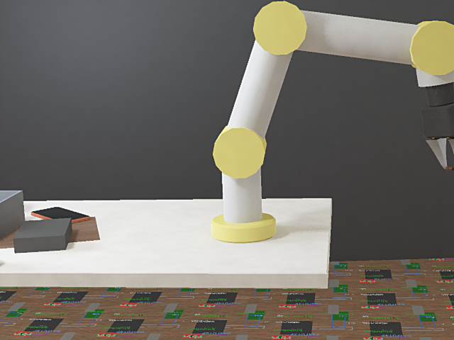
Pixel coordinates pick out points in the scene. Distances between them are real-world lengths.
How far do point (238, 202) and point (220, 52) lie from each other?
2.576m

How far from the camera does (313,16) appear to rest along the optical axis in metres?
1.590

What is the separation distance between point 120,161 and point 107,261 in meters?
2.736

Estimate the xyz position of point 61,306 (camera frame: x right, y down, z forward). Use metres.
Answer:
(-0.762, 0.628, 3.803)

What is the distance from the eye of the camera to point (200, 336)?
3.377 m

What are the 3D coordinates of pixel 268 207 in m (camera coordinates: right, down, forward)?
(0.097, 0.089, 1.941)

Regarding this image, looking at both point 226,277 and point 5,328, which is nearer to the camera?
point 226,277

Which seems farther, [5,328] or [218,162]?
[5,328]

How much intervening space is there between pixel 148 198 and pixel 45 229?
2600 mm

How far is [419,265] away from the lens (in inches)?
165.35

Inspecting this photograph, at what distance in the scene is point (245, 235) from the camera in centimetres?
163.8

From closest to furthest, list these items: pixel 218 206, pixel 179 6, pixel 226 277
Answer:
pixel 226 277
pixel 218 206
pixel 179 6

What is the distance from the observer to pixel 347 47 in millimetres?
1588

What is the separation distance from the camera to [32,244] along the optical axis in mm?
1636

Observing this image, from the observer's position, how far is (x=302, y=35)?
5.146 ft

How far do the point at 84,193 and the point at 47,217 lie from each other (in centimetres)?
242.1

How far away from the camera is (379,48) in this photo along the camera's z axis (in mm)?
1582
